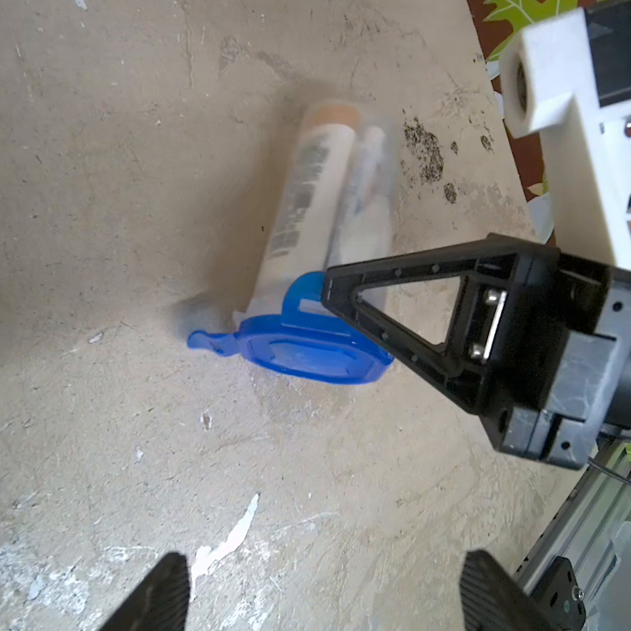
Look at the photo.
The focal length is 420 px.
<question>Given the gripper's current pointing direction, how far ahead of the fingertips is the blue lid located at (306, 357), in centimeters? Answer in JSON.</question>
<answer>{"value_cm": 12.1}</answer>
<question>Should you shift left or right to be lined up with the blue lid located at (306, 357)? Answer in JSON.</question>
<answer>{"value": "left"}</answer>
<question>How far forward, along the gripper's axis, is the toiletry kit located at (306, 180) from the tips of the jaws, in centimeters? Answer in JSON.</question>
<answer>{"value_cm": 18.7}</answer>
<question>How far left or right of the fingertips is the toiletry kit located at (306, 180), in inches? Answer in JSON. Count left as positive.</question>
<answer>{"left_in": 0.6}</answer>
